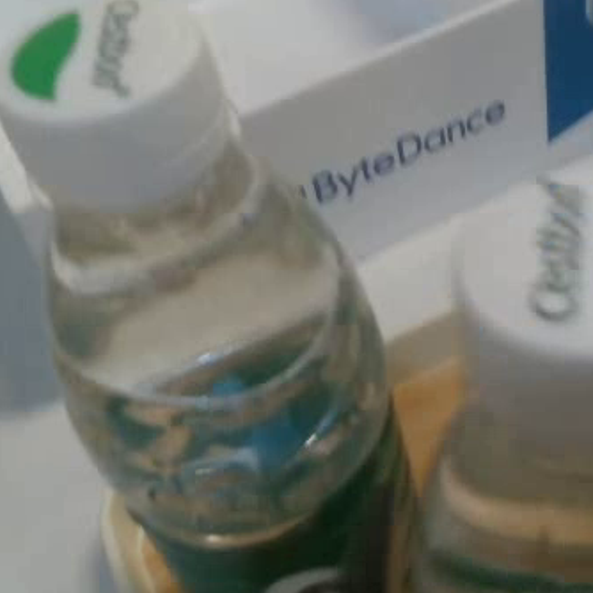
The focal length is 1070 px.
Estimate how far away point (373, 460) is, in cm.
21.6
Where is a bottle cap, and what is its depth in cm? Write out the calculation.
Pixel: (109, 100)
Endpoints: (16, 149), (213, 60)
Size in pixels = sqrt((213 - 16)^2 + (149 - 60)^2) = 216 px
True size: about 3.1 cm
Depth = focal length * true size / size in pixels = 1070 * 3.1 / 216 = 15.4 cm
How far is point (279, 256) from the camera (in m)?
0.178
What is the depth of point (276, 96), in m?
0.327
